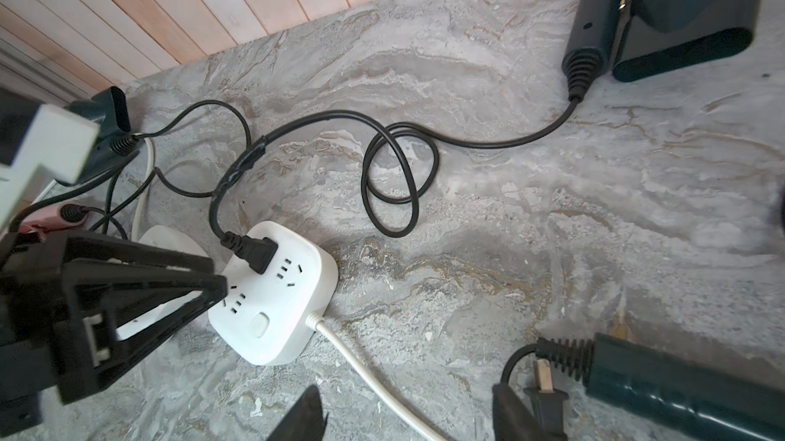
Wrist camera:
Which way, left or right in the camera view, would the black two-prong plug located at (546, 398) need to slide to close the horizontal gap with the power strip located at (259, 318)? left
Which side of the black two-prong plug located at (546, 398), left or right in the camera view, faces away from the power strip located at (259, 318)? right
